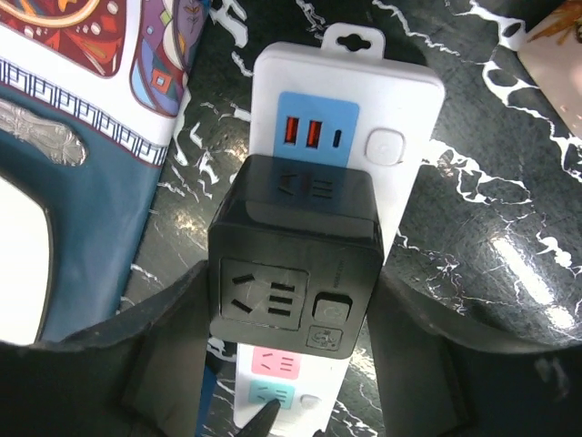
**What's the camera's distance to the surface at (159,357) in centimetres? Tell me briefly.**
Maybe 8.4 cm.

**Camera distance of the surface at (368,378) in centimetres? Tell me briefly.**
Around 29.7 cm.

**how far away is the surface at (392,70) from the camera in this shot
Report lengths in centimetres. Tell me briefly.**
Looks like 14.0 cm.

